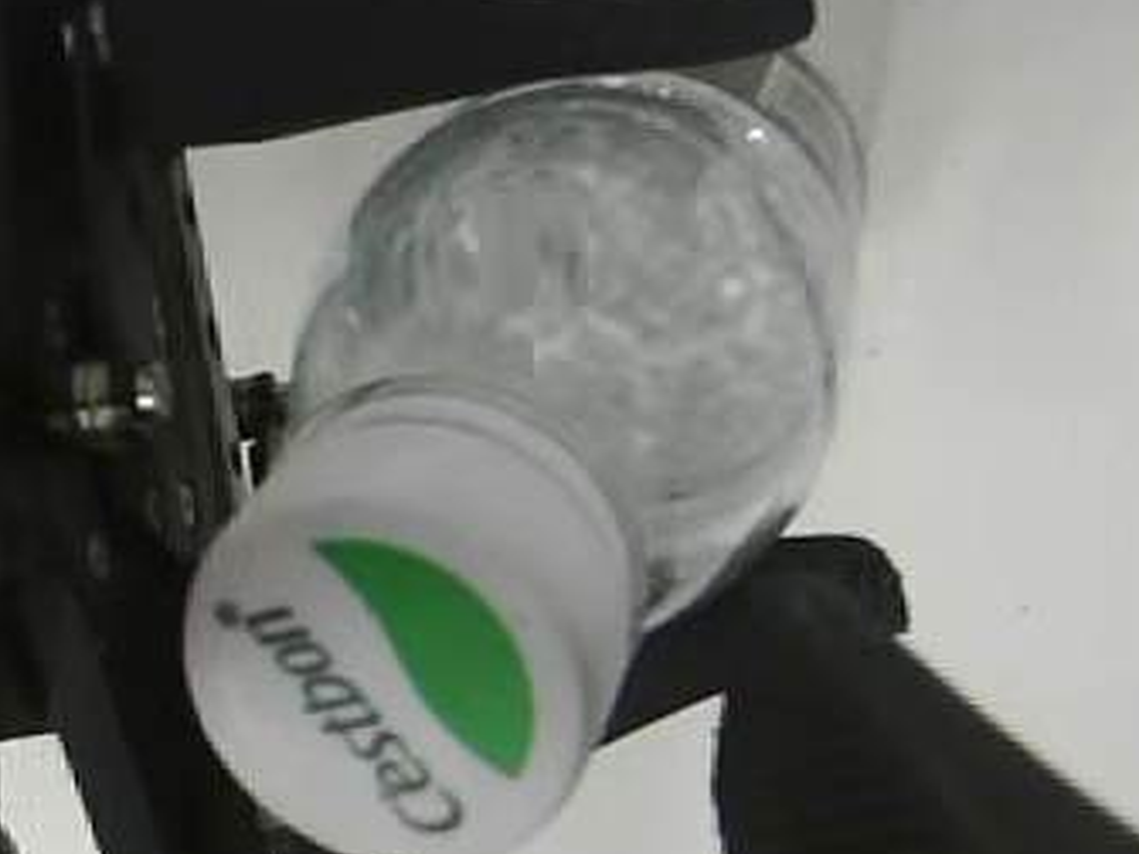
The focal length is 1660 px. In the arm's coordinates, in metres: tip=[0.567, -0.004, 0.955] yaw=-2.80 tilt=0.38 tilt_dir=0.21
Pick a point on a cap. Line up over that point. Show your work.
Cap: at (406, 665)
Where the gripper would land: (363, 703)
Error right in the picture ≈ 0.004 m
Error up in the picture ≈ 0.005 m
Picture right, in the arm's axes = (cos(yaw), sin(yaw)) = (cos(-2.80), sin(-2.80)) = (-0.942, -0.335)
Picture up, in the arm's axes = (-sin(yaw), cos(yaw)) = (0.335, -0.942)
Move = error right × picture right + error up × picture up = 0.004 × (-0.942, -0.335) + 0.005 × (0.335, -0.942) = (-0.002, -0.006) m
Target = tip + move = (0.567, -0.004) + (-0.002, -0.006) = (0.565, -0.010) m
Distance to move = √((-0.002)² + (-0.006)²) = 0.006 m
Lined up before the move (within 0.02 m)? 0.006 < 0.02, so yes
